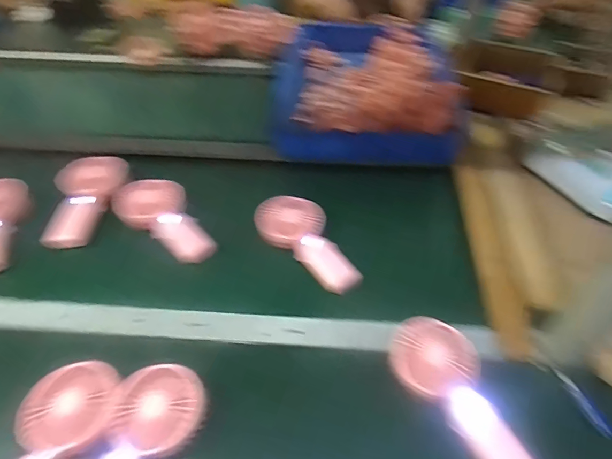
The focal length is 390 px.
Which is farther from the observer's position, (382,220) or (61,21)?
(61,21)

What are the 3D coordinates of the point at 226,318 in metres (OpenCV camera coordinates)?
(-0.107, 0.120, 0.530)

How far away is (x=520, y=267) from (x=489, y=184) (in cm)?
18.1

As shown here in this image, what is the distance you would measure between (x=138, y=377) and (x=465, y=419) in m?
0.355

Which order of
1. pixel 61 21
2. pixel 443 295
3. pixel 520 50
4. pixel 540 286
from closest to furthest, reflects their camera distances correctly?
1. pixel 540 286
2. pixel 443 295
3. pixel 520 50
4. pixel 61 21

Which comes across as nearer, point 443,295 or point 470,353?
point 470,353

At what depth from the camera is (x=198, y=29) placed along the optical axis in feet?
3.447

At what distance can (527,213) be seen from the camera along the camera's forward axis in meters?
0.615

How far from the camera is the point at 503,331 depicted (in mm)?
495

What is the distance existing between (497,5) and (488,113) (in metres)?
0.606

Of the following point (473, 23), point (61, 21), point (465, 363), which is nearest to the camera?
point (465, 363)

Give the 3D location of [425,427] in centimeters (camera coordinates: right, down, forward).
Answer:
(21.0, 34.9, 67.4)

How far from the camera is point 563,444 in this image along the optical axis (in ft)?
1.667

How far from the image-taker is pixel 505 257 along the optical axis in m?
0.573

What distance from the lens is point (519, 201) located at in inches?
25.01

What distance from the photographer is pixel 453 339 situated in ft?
1.442

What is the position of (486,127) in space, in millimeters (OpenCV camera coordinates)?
(382, -217, 803)

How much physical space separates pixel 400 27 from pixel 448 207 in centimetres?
61.1

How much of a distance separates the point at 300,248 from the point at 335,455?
405 mm

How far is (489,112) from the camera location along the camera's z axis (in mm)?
810

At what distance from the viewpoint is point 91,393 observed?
0.418 metres

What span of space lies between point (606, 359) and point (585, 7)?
3.763ft

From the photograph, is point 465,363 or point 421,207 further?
point 421,207
